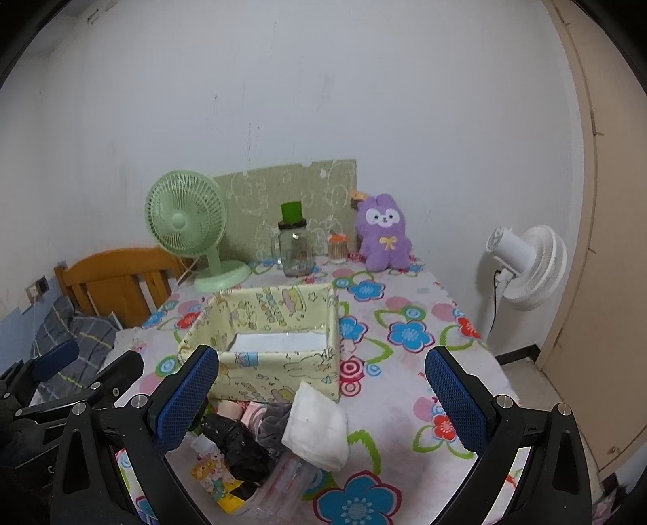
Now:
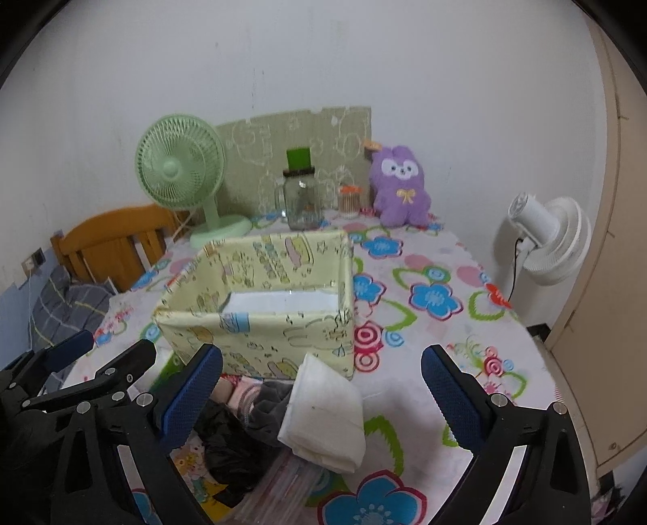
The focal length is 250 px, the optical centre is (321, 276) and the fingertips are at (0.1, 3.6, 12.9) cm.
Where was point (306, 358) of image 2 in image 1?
[301, 385]
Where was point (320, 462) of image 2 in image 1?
[313, 461]
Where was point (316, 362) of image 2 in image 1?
[309, 388]
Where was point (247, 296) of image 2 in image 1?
[251, 336]
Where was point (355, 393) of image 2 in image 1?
[340, 412]
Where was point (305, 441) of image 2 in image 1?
[302, 445]
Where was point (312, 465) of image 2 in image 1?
[307, 464]
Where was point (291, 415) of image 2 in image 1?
[291, 425]
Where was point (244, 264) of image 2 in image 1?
[248, 311]
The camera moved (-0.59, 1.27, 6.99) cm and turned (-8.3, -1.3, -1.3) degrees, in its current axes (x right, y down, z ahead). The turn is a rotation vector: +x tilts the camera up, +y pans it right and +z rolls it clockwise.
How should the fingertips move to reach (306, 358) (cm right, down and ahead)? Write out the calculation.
In image 1: (301, 385)
Lens distortion: too large to triangulate
Estimated depth ≈ 20.5 cm
Right of the camera ≈ -1.3 cm
Down from the camera ≈ 7.0 cm
Offset = (right, down, depth) - fingertips = (-1.3, 7.0, 20.5) - (0.1, 3.6, 12.9) = (-1.4, 3.4, 7.6) cm
Between the fingers? no
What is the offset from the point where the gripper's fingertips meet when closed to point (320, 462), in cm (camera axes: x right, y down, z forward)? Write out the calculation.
In image 1: (313, 461)
Lens distortion: too large to triangulate
Estimated depth ≈ 13.9 cm
Right of the camera ≈ 0.0 cm
Down from the camera ≈ 13.0 cm
Offset = (right, down, depth) - fingertips = (0.0, 13.0, 13.9) - (0.1, 3.6, 12.9) = (-0.1, 9.4, 1.0) cm
Between the fingers? no
